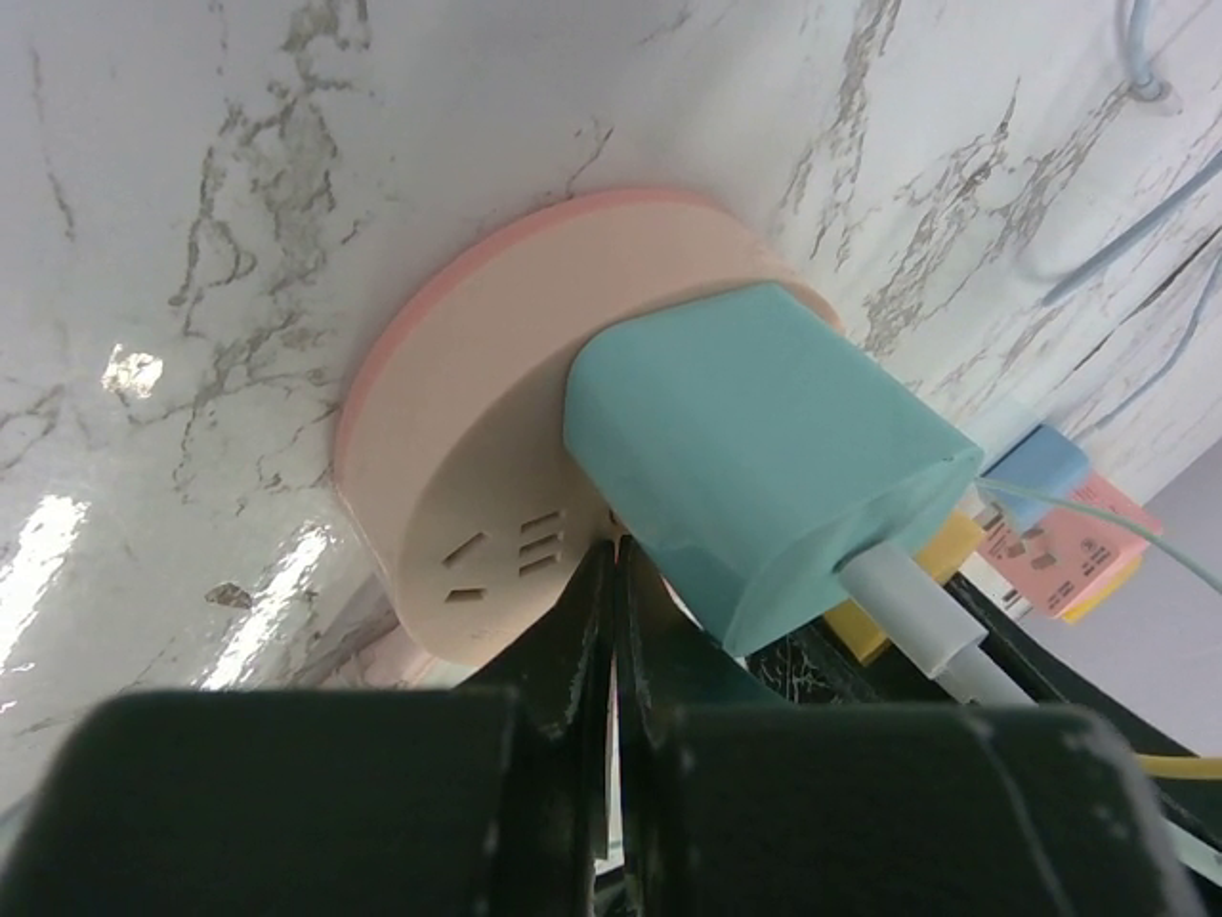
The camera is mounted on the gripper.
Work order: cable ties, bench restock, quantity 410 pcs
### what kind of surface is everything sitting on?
It's a glossy white marble-look surface with grey-brown veins.

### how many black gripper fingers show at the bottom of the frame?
There are two black fingers, side by side.

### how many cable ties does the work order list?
410 pcs

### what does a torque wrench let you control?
It lets you tighten a fastener to a set torque so it isn't over- or under-tightened.

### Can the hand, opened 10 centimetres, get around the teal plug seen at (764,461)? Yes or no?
yes

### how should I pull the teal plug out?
Grip the plug body and pull it straight out, without tugging on the cord.

